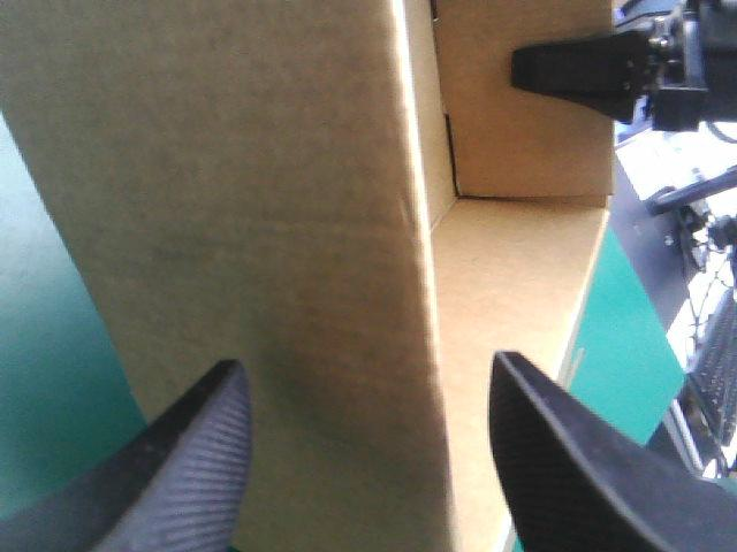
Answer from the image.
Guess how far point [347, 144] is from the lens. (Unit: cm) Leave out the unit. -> 9
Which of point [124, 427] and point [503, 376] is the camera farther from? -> point [124, 427]
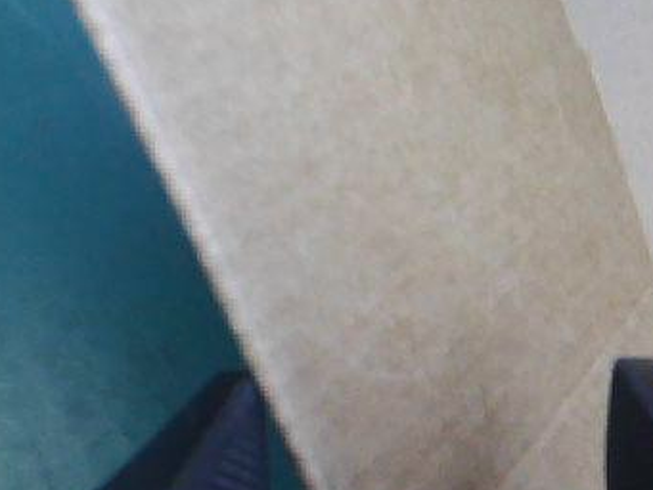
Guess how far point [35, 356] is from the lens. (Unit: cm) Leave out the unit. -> 23
